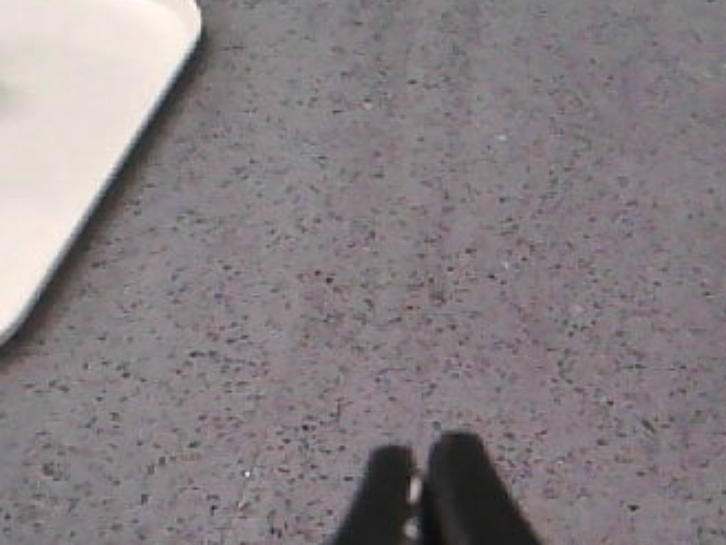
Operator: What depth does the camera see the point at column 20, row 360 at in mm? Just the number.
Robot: 353
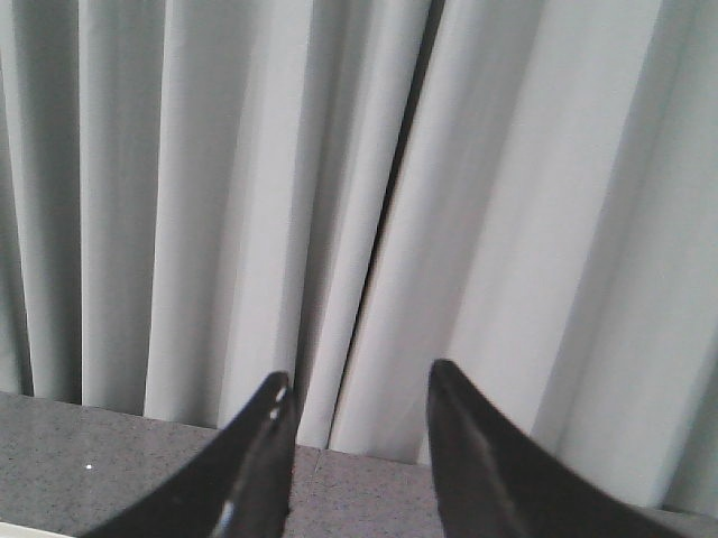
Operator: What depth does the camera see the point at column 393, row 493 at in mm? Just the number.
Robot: 638
